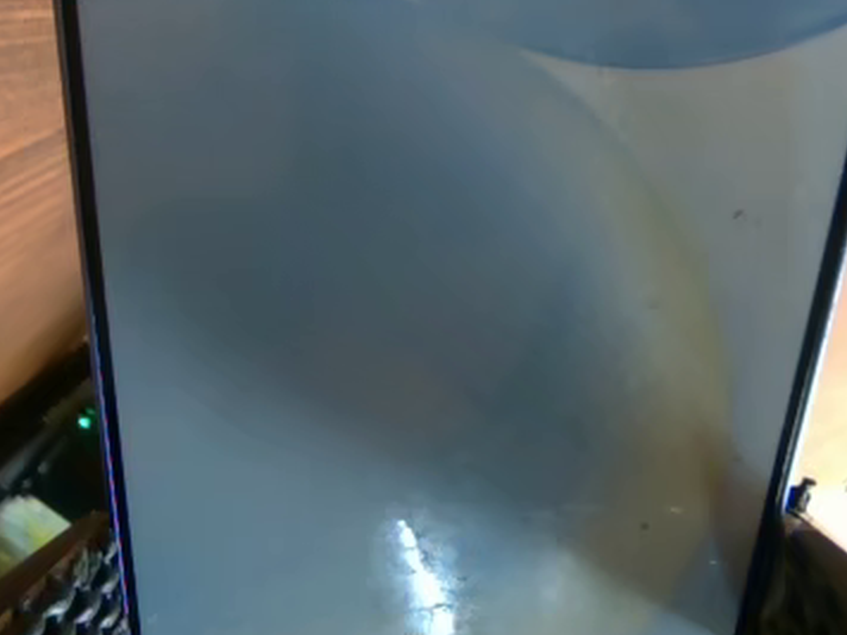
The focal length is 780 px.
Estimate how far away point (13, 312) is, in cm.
34.5
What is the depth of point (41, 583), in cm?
7.0
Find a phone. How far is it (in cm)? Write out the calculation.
Position in the image: (477, 82)
Edge pixels: (86, 280), (836, 280)
Size in pixels = 836 - 86 = 750 px
Physical size ≈ 7.7 cm
Distance = focal length · physical size / size in pixels = 780 · 7.7 / 750 = 8.0 cm
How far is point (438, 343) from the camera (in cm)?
8.3
